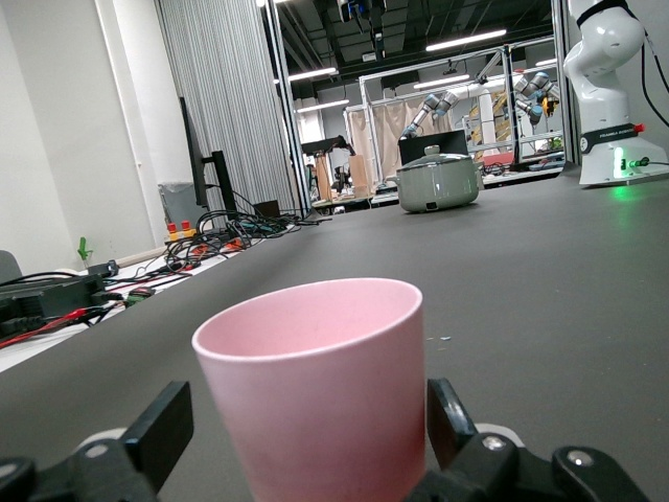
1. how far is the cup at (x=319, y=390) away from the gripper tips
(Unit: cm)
6.8 centimeters
